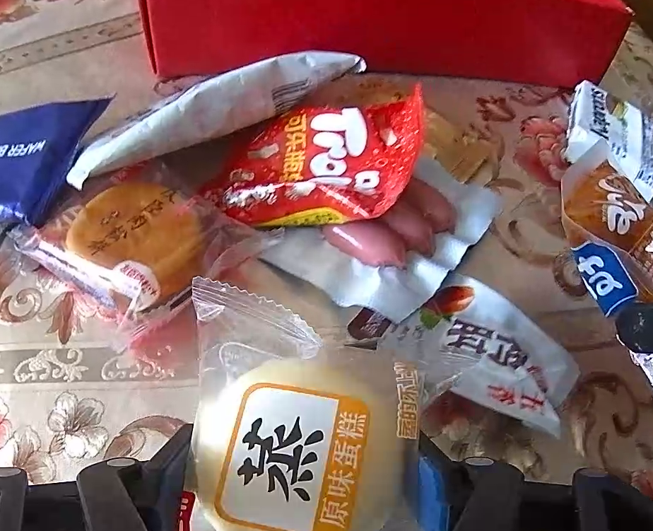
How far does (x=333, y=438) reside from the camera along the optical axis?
0.115 metres

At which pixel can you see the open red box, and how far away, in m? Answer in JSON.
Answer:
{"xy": [377, 3], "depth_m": 0.251}

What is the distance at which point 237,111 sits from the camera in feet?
0.689

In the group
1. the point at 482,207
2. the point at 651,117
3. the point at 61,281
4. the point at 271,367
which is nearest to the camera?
the point at 271,367

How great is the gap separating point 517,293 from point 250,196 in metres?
0.119

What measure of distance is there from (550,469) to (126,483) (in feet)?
0.505

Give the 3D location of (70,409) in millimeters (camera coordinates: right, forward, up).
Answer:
(-91, 167, -50)

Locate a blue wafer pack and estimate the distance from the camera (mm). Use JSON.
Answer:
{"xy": [13, 162], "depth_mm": 201}

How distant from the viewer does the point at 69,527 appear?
8.3 centimetres

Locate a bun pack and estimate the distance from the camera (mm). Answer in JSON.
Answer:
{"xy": [129, 229], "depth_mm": 182}

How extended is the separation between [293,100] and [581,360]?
16.7 cm

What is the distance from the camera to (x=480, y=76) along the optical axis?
0.975 ft

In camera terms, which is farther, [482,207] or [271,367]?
[482,207]

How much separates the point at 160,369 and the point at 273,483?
3.40 inches

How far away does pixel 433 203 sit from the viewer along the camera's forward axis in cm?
22.0

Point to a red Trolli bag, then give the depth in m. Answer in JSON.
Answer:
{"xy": [327, 158], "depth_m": 0.209}

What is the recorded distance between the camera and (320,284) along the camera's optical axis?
202mm

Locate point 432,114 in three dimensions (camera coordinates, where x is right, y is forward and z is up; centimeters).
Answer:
(5.4, 25.9, 7.7)

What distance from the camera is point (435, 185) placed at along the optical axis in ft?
0.759

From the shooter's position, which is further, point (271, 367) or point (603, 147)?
point (603, 147)

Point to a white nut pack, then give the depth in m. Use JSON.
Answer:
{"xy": [490, 363], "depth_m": 0.178}

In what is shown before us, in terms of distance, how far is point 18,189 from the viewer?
18.9 cm

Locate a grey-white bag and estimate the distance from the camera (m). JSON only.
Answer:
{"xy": [221, 105], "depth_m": 0.205}
